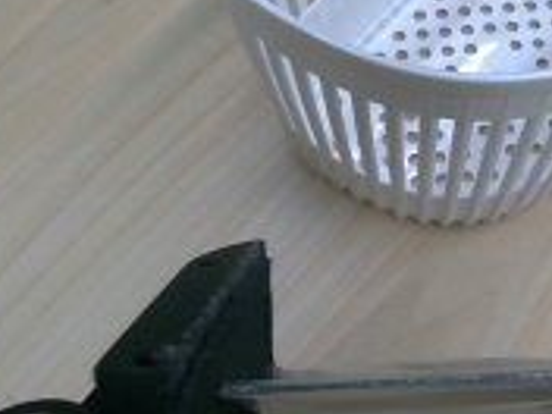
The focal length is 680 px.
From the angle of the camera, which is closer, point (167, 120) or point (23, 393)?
point (23, 393)

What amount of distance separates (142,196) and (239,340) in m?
0.166

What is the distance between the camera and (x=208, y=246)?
23.7cm

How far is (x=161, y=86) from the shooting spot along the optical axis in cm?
26.4

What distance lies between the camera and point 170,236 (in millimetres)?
241

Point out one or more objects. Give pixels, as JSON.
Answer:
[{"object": "basket", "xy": [446, 139]}]

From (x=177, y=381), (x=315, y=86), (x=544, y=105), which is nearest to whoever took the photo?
(x=177, y=381)

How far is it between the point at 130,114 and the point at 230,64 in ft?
0.132

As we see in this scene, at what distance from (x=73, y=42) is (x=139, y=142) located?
5.2 cm

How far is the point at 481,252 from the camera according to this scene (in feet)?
0.720

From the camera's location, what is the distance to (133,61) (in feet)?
0.888

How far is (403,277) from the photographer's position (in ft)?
0.726

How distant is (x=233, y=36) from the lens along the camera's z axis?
0.268m

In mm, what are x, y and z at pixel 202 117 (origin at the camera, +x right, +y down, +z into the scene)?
(-25, -32, 257)

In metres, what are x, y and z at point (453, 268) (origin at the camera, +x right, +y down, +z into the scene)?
(0.059, 0.020, 0.219)

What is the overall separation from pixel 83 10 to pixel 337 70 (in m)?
0.166

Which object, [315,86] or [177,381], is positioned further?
[315,86]

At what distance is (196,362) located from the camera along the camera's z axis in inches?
2.96
